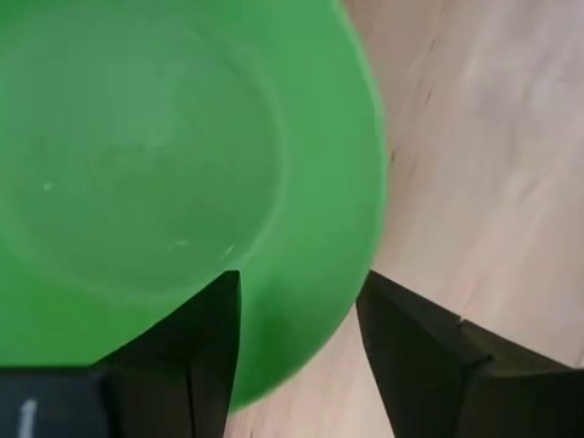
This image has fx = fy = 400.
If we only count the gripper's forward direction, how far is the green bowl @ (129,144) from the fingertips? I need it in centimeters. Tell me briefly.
About 2.3 cm, forward only.
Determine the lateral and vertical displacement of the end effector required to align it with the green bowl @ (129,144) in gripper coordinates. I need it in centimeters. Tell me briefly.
Shift 5.1 cm to the left and 3.7 cm up.
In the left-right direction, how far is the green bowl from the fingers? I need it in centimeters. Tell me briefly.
That's 5.1 cm to the left.
